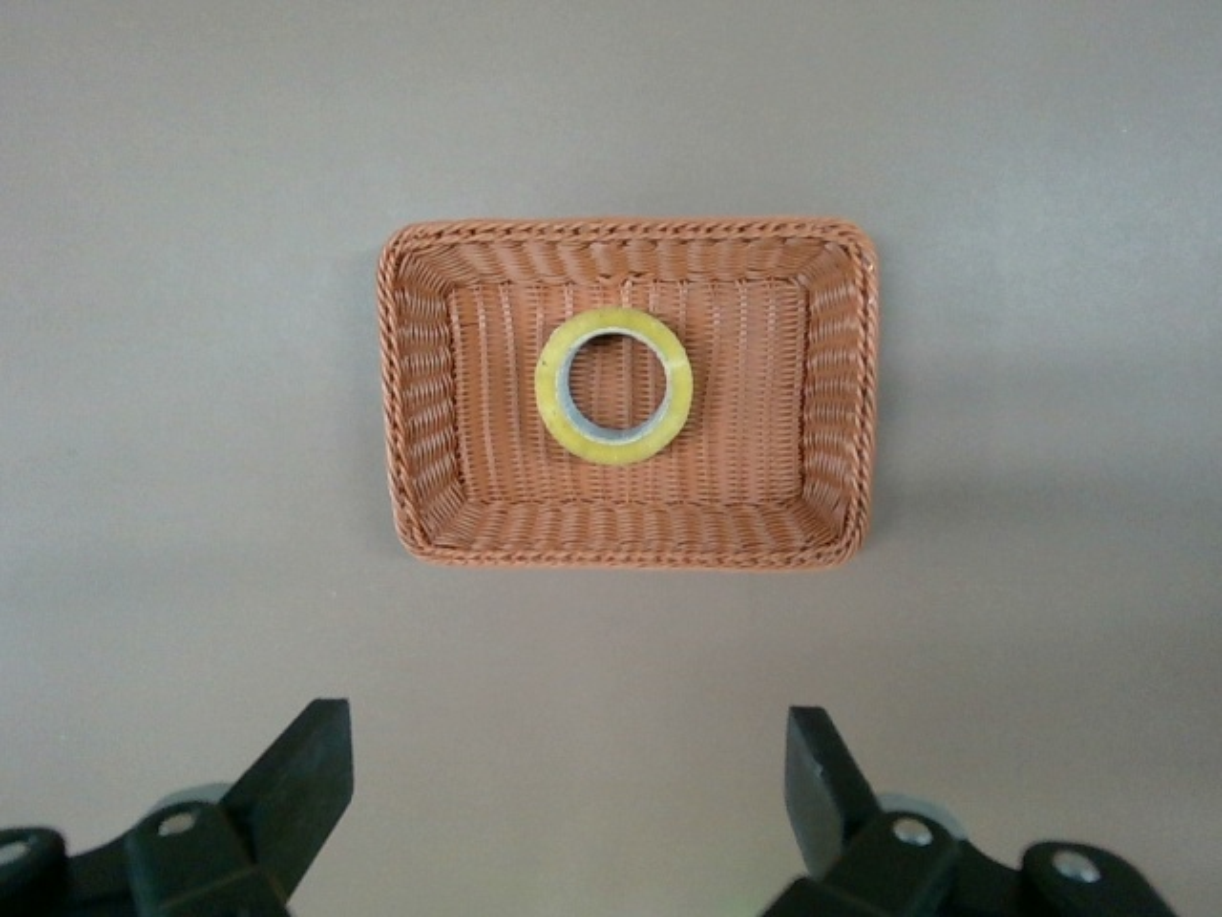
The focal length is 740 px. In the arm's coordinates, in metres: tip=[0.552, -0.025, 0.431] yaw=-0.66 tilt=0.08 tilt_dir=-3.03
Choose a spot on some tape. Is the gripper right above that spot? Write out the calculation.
Tape: pixel (596, 444)
Where the gripper would land: (634, 468)
Error right in the picture ≈ -0.025 m
Error up in the picture ≈ 0.025 m
Picture right, in the arm's axes = (cos(yaw), sin(yaw)) = (cos(-0.66), sin(-0.66)) = (0.790, -0.613)
Picture up, in the arm's axes = (-sin(yaw), cos(yaw)) = (0.613, 0.790)
Move = error right × picture right + error up × picture up = -0.025 × (0.790, -0.613) + 0.025 × (0.613, 0.790) = (-0.004, 0.035) m
New position = tip + move = (0.552, -0.025) + (-0.004, 0.035) = (0.548, 0.010) m
Length of the move = √((-0.004)² + 0.035²) = 0.035 m
Lined up (within 0.02 m)? 0.035 ≥ 0.02, so no
